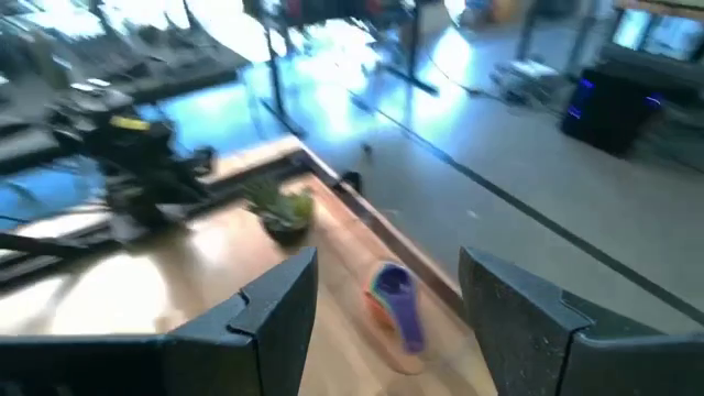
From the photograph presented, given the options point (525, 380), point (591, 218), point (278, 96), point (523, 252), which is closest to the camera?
point (525, 380)

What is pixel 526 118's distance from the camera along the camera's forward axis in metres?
2.969

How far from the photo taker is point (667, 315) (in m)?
1.544

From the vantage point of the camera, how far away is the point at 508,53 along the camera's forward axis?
13.589 feet

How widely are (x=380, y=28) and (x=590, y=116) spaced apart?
232.4cm

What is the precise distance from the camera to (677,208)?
2082 mm

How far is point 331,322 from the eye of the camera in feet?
1.863

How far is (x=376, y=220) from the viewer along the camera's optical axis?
0.727 meters

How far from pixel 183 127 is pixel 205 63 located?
6.456 ft

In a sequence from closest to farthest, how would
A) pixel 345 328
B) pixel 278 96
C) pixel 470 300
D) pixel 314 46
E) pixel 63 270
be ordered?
pixel 470 300 < pixel 345 328 < pixel 63 270 < pixel 278 96 < pixel 314 46

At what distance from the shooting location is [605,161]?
2473mm

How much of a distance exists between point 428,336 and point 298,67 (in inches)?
148.34

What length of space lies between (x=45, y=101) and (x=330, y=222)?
37.23 inches

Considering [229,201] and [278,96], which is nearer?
[229,201]

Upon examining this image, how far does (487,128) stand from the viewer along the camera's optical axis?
285.1cm

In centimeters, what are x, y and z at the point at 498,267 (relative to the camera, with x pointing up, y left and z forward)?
(-1.7, -3.5, 8.8)

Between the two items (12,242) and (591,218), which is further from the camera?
(591,218)

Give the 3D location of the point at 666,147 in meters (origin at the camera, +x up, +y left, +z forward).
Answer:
(0.369, -2.210, 2.538)

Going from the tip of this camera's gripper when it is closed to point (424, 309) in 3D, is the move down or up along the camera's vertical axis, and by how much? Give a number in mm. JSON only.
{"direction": "down", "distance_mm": 162}

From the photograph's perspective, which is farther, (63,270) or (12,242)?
(63,270)

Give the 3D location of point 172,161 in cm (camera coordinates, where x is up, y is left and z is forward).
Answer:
(6.0, 29.2, 55.5)

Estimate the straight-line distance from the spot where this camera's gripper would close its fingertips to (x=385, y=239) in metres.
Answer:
0.594

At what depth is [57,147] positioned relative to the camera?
883 millimetres

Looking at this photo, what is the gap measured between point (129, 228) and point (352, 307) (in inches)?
18.36

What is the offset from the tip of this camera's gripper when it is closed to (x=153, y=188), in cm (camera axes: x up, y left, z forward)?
(3.4, 31.6, 41.7)

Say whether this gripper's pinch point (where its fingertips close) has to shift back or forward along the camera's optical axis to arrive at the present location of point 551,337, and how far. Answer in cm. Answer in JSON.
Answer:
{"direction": "back", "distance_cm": 4.6}

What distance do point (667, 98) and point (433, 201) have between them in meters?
1.716
